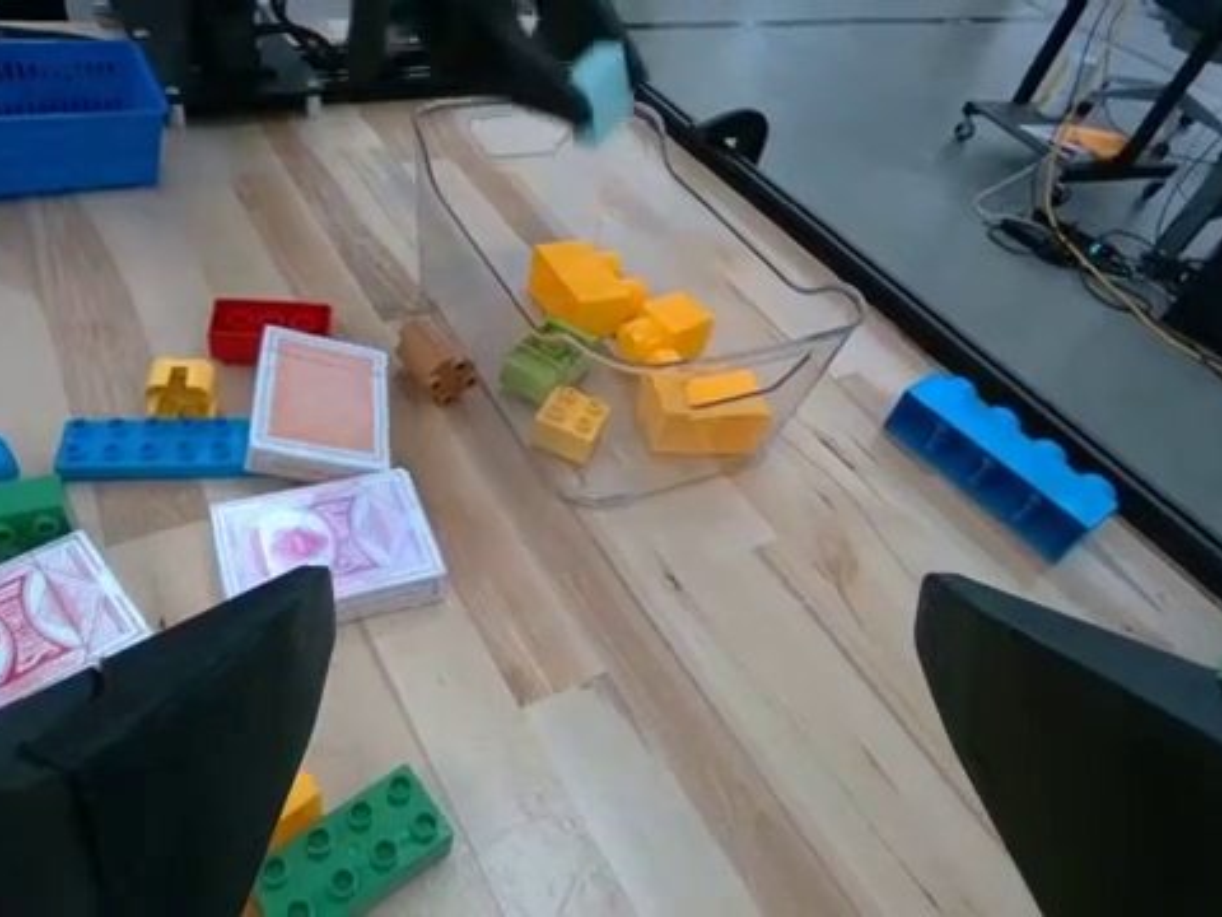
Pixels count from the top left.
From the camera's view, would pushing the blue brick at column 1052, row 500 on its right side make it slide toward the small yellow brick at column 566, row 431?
Yes.

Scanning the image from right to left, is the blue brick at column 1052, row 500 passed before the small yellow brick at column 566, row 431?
Yes.

